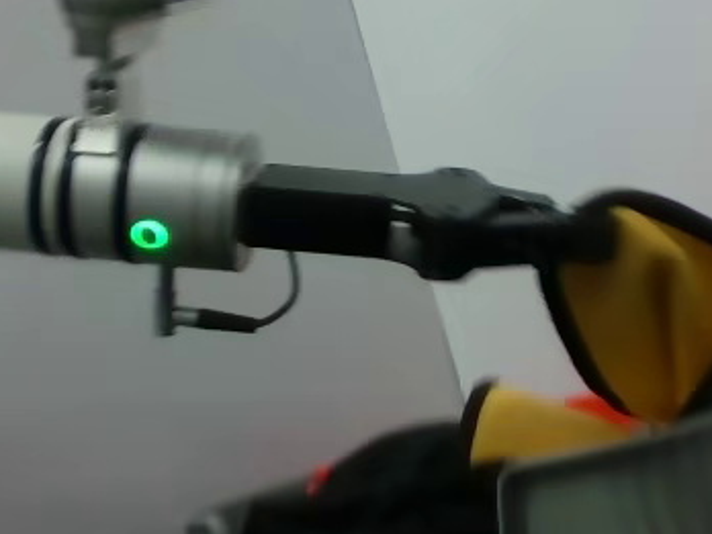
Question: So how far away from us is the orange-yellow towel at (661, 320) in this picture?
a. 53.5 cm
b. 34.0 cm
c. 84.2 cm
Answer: a

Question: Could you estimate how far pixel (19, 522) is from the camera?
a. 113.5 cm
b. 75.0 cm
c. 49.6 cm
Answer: b

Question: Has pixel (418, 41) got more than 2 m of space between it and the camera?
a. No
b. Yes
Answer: a

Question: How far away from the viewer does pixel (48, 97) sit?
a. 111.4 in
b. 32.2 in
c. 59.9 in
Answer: b

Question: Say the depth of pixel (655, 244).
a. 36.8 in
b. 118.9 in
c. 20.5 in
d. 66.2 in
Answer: c

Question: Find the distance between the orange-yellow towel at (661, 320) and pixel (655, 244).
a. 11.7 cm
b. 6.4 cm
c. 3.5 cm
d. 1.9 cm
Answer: c

